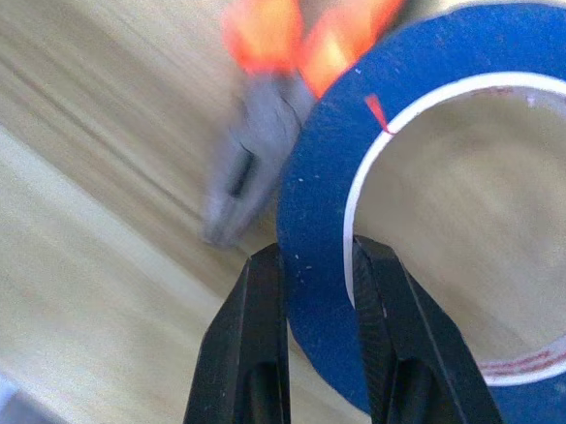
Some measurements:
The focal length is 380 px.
Checking point (x=511, y=45) against point (x=30, y=131), the farther from the camera turns out to be point (x=30, y=131).
In camera coordinates, point (x=332, y=315) has a depth of 10 cm.
Point (x=47, y=76) sits 12 cm from the camera.
The distance separating point (x=11, y=214) and point (x=47, y=76) is roughly 4 cm.
The scene depth at point (x=202, y=242) is 12 cm.
Point (x=11, y=214) sits 11 cm from the camera.
The depth of point (x=314, y=326) is 10 cm.
